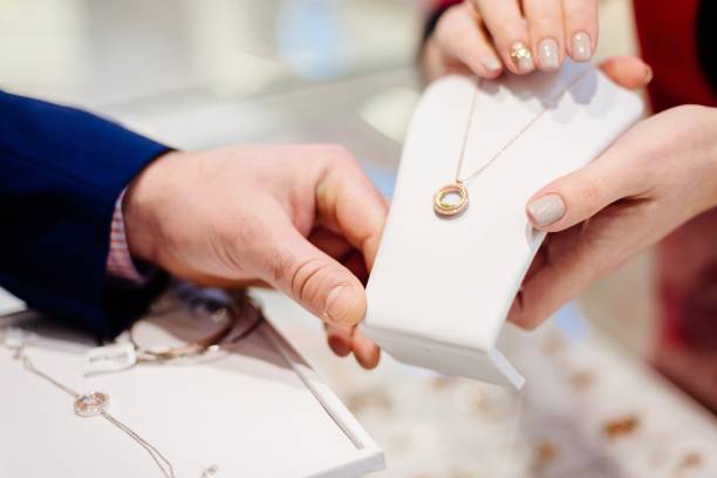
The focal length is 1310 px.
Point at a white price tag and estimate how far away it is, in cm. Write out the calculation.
Location: (109, 359)
Edges: (84, 364), (135, 353)
Span in pixels = sqrt((135 - 84)**2 + (364 - 353)**2) = 52 px
Real span ~ 2.2 cm
Depth = focal length * real span / span in pixels = 1310 * 2.2 / 52 = 55.4 cm
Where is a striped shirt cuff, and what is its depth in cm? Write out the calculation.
Location: (122, 252)
Edges: (117, 198), (131, 284)
Span in pixels = sqrt((131 - 117)**2 + (284 - 198)**2) = 87 px
Real span ~ 4.1 cm
Depth = focal length * real span / span in pixels = 1310 * 4.1 / 87 = 61.7 cm
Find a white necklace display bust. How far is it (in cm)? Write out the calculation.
Location: (494, 233)
Edges: (401, 360), (567, 62)
Span in pixels = sqrt((567 - 401)**2 + (360 - 62)**2) = 341 px
Real span ~ 14.1 cm
Depth = focal length * real span / span in pixels = 1310 * 14.1 / 341 = 54.2 cm
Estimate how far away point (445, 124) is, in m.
0.578
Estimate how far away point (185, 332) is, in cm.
59.7
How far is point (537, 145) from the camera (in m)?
0.554
